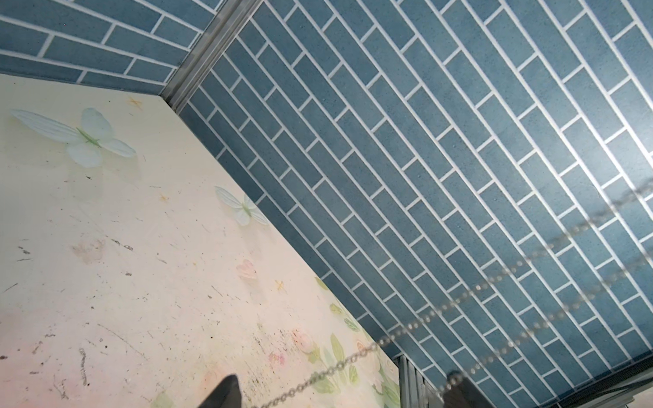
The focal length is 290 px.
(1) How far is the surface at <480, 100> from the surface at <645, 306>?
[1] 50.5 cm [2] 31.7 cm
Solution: [1]
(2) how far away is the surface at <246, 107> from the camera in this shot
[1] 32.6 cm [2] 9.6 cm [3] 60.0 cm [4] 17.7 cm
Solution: [3]
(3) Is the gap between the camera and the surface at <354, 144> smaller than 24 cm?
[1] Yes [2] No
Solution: [2]
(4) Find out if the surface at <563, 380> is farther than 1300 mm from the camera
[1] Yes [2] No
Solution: [2]
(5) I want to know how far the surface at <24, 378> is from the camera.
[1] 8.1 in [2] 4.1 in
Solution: [1]
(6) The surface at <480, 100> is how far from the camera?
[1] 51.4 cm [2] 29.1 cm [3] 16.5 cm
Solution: [1]
